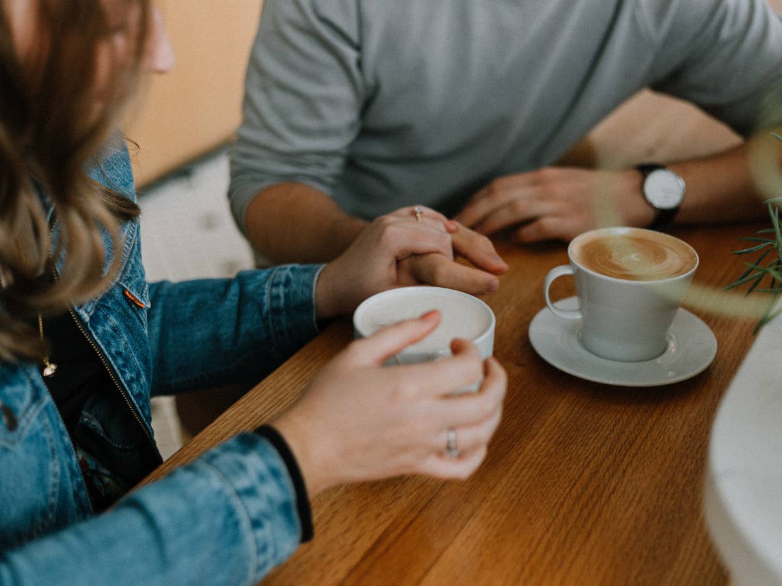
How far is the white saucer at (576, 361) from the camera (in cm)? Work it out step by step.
Edges: (531, 346), (717, 350)
Actual span ≈ 19.3 cm
Span in pixels = √((717 − 531)² + (350 − 346)²) = 186 px
Focal length ≈ 670 px
Distance from the camera = focal length × actual span ÷ span in pixels = 670 × 19.3 ÷ 186 = 69.5 cm
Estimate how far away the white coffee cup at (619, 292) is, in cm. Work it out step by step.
Edges: (544, 279), (691, 278)
Actual span ≈ 15.0 cm
Span in pixels = √((691 − 544)² + (279 − 278)²) = 147 px
Distance from the camera = focal length × actual span ÷ span in pixels = 670 × 15.0 ÷ 147 = 68.4 cm
